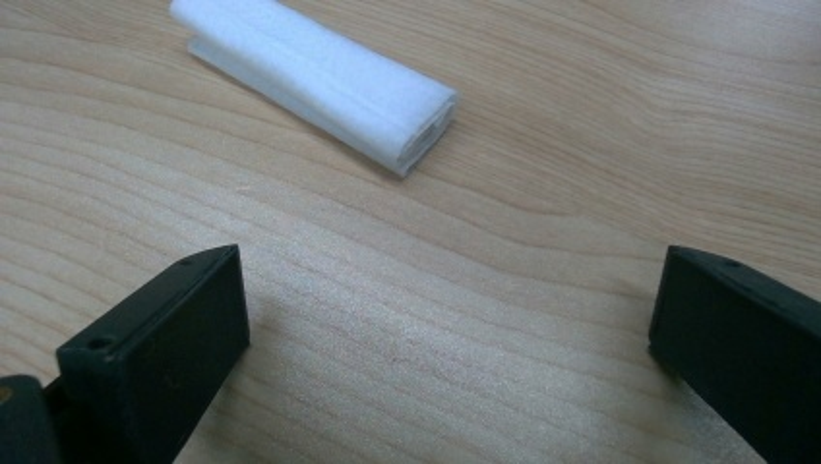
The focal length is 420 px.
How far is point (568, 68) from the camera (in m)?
0.132
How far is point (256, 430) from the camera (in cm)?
8.9
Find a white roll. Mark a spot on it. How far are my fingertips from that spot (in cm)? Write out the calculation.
Where the fingertips would meet: at (442, 264), depth ~ 11.2 cm
White roll: at (363, 97), depth ~ 11.0 cm
Forward = object depth - fingertip depth = 11.0 - 11.2 = -0.2 cm
Right of the fingertips ~ -2.1 cm
Down from the fingertips ~ -4.4 cm
Distance = sqrt(forward**2 + right**2 + down**2) = sqrt((-0.2)**2 + (-2.1)**2 + (-4.4)**2) = 4.9 cm
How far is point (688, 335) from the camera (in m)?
0.076
